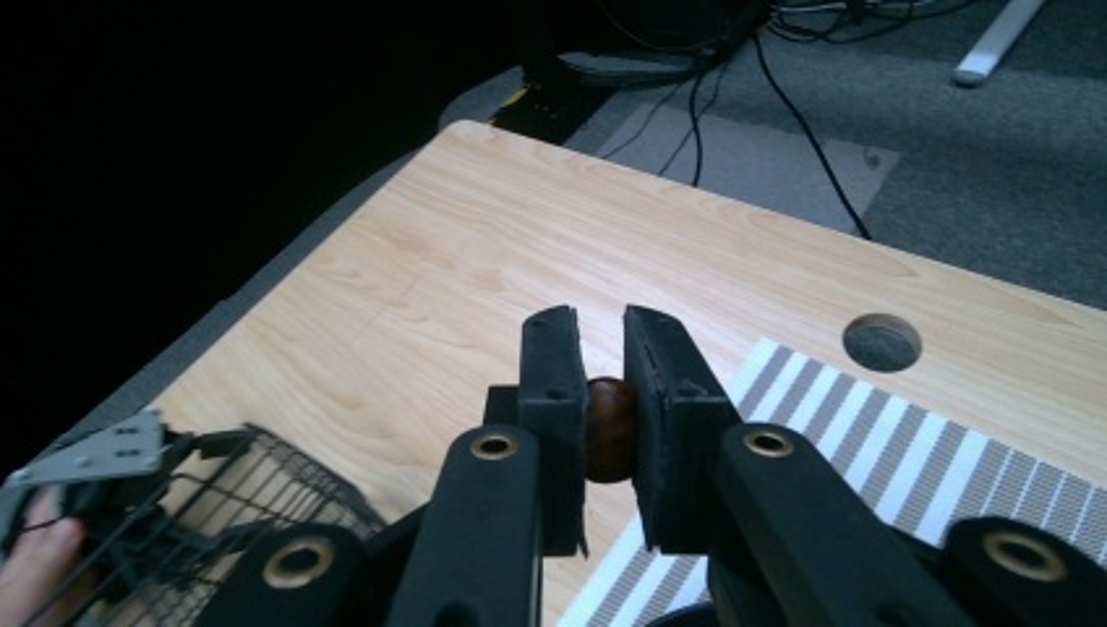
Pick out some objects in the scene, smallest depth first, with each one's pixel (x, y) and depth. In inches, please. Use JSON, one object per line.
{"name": "white striped paper sheet", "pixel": [920, 471], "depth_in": 13.6}
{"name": "black wire basket", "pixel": [160, 547], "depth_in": 15.7}

